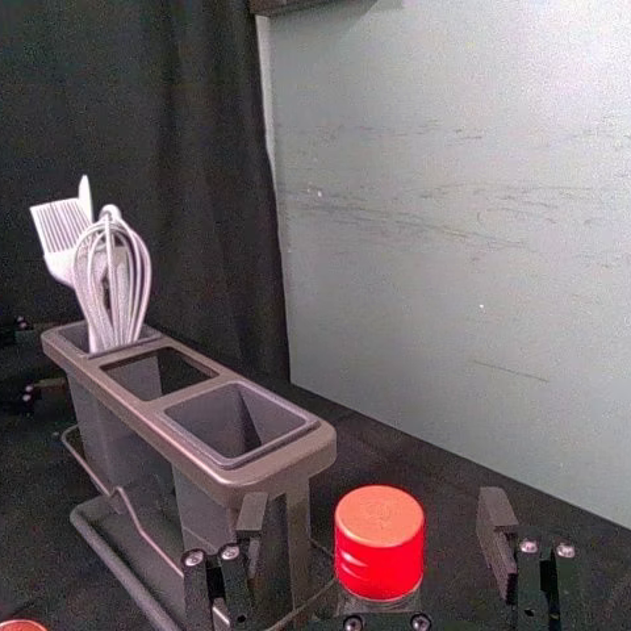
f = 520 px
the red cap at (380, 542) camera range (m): 0.157
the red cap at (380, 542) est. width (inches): 1.1
